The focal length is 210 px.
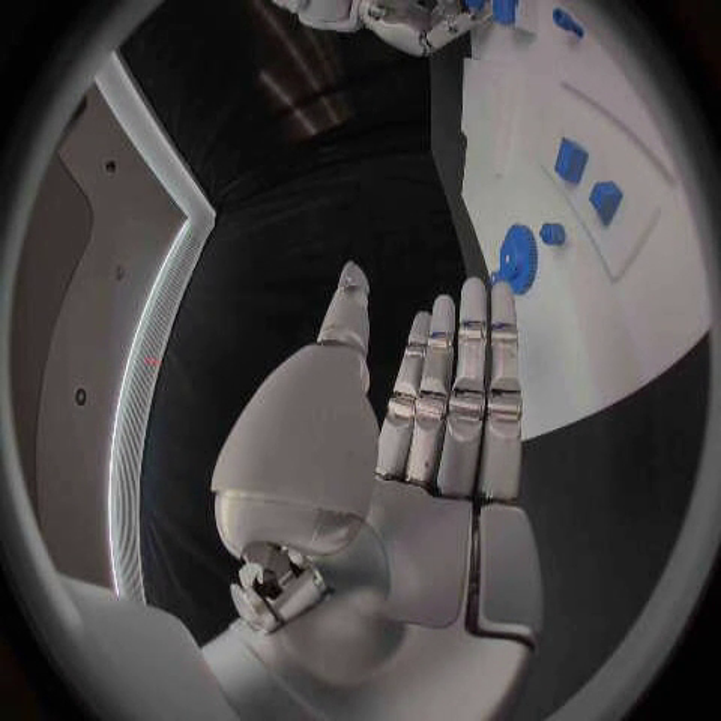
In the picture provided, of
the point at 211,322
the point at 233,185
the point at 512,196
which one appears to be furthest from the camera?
the point at 233,185

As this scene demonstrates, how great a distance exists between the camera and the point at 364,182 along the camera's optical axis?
936 mm

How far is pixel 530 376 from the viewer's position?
6.64 inches

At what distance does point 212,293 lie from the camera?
970 mm

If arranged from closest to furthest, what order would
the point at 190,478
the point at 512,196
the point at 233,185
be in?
the point at 512,196, the point at 190,478, the point at 233,185

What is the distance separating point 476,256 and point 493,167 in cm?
12.7

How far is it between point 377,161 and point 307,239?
2.052 feet

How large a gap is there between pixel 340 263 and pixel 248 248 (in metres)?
0.655

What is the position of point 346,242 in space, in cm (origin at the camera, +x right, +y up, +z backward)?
(-6.4, 40.0, -80.1)

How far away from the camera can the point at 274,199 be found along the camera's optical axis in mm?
1134

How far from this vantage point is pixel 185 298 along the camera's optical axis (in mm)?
1076

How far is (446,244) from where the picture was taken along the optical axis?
2.228ft

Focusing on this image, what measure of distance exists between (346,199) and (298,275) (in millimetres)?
435

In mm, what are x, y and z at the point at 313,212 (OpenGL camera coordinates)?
(-255, 627, -946)

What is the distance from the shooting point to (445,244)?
68.1 centimetres

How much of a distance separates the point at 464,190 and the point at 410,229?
48.1 cm

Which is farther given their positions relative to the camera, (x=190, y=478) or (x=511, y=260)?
(x=190, y=478)

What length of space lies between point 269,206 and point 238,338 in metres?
0.811

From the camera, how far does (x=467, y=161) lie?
255mm

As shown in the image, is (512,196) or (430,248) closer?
(512,196)

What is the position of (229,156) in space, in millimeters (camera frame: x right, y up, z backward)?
(-976, 1204, -1013)

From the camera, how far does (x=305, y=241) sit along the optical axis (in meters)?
0.875

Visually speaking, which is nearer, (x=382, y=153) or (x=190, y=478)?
(x=190, y=478)
